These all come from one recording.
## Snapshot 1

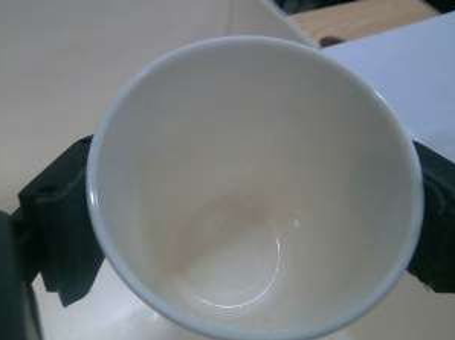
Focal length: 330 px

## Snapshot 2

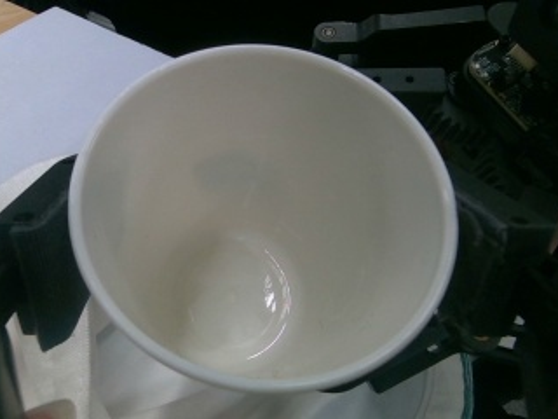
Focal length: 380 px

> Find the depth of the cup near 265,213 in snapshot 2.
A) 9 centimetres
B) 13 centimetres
B)
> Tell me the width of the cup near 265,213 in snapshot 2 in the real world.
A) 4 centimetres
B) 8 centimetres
B)
